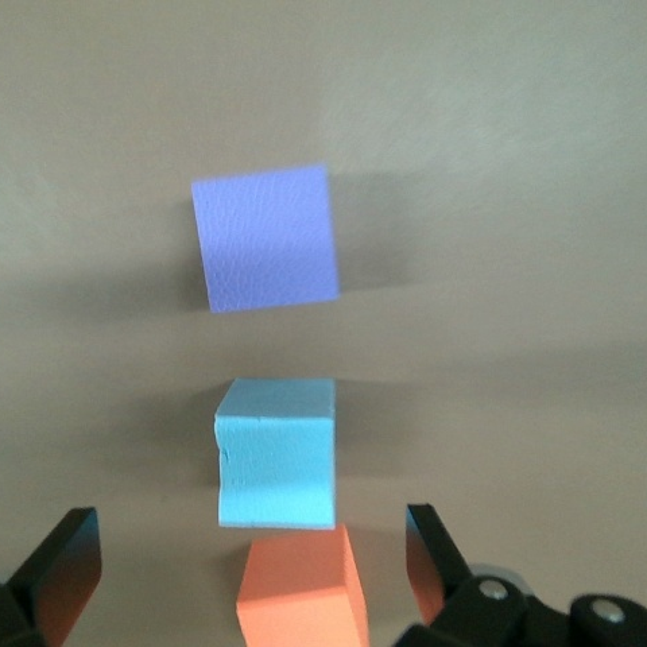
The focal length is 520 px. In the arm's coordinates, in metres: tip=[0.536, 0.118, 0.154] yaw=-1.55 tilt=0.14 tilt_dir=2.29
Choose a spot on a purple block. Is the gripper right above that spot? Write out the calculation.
Purple block: pixel (264, 223)
Going straight down, the gripper lands at: (285, 404)
Gap right in the picture ≈ -0.006 m
Gap up in the picture ≈ 0.089 m
Picture right, in the arm's axes = (cos(yaw), sin(yaw)) = (cos(-1.55), sin(-1.55)) = (0.021, -1.000)
Picture up, in the arm's axes = (-sin(yaw), cos(yaw)) = (1.000, 0.021)
Move = gap right × picture right + gap up × picture up = -0.006 × (0.021, -1.000) + 0.089 × (1.000, 0.021) = (0.089, 0.008) m
New position = tip + move = (0.536, 0.118) + (0.089, 0.008) = (0.625, 0.126) m
Length of the move = √(0.089² + 0.008²) = 0.089 m
Lined up (within 0.02 m)? 0.089 ≥ 0.02, so no
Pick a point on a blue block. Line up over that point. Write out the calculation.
Blue block: pixel (274, 423)
Going straight down, the gripper lands at: (285, 404)
Gap right in the picture ≈ -0.004 m
Gap up in the picture ≈ -0.006 m
Picture right, in the arm's axes = (cos(yaw), sin(yaw)) = (cos(-1.55), sin(-1.55)) = (0.021, -1.000)
Picture up, in the arm's axes = (-sin(yaw), cos(yaw)) = (1.000, 0.021)
Move = gap right × picture right + gap up × picture up = -0.004 × (0.021, -1.000) + (-0.006) × (1.000, 0.021) = (-0.006, 0.004) m
New position = tip + move = (0.536, 0.118) + (-0.006, 0.004) = (0.530, 0.122) m
Length of the move = √((-0.006)² + 0.004²) = 0.007 m
Lined up before moving (within 0.02 m)? 0.007 < 0.02, so yes
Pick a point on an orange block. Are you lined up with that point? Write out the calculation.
Orange block: pixel (301, 599)
Going straight down, the gripper lands at: (285, 404)
Gap right in the picture ≈ 0.007 m
Gap up in the picture ≈ -0.111 m
Picture right, in the arm's axes = (cos(yaw), sin(yaw)) = (cos(-1.55), sin(-1.55)) = (0.021, -1.000)
Picture up, in the arm's axes = (-sin(yaw), cos(yaw)) = (1.000, 0.021)
Move = gap right × picture right + gap up × picture up = 0.007 × (0.021, -1.000) + (-0.111) × (1.000, 0.021) = (-0.111, -0.009) m
New position = tip + move = (0.536, 0.118) + (-0.111, -0.009) = (0.425, 0.109) m
Length of the move = √((-0.111)² + (-0.009)²) = 0.111 m
Lined up (within 0.02 m)? 0.111 ≥ 0.02, so no
